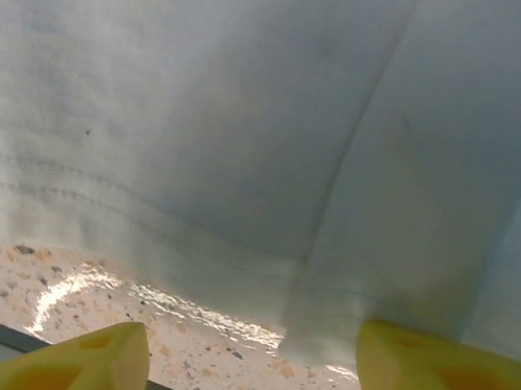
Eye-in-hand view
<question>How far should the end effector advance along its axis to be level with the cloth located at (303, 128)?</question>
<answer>9 mm</answer>
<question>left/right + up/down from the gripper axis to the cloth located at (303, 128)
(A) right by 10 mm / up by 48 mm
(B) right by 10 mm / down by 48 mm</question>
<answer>A</answer>
